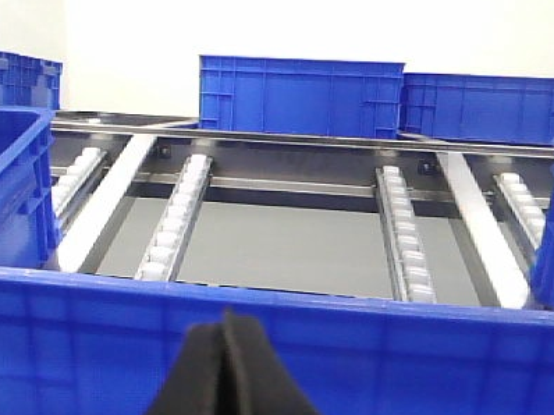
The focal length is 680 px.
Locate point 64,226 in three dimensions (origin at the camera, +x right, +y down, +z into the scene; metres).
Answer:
(-0.279, 0.025, 0.880)

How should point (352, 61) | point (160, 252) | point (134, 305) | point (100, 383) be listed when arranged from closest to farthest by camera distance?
point (134, 305) → point (100, 383) → point (160, 252) → point (352, 61)

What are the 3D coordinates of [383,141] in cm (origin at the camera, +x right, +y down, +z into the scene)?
(16.3, -10.2, 106.9)

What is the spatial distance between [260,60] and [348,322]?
0.98m

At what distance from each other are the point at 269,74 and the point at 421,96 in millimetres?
443

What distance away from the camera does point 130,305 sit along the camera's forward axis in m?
0.43

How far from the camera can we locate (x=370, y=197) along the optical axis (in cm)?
104.4

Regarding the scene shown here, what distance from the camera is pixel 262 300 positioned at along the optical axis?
42.3cm

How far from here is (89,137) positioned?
1.04 m

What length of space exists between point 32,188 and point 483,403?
0.45m

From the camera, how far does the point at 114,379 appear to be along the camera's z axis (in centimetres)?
45.8

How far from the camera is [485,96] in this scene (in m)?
1.61

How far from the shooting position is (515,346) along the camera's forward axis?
1.397 feet

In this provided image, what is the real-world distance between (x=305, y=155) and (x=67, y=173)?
0.36 metres

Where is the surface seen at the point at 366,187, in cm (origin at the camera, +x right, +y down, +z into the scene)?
(13.7, -3.1, 106.2)

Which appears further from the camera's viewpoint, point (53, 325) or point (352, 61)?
point (352, 61)

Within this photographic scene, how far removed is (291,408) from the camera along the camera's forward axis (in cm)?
8.6

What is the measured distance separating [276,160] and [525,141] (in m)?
0.82

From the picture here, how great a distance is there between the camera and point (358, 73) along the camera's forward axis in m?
1.34

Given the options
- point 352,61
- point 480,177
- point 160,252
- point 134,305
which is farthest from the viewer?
point 352,61

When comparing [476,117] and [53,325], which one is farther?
[476,117]

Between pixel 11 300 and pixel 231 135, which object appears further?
pixel 231 135

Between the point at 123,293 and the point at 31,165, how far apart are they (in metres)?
0.28
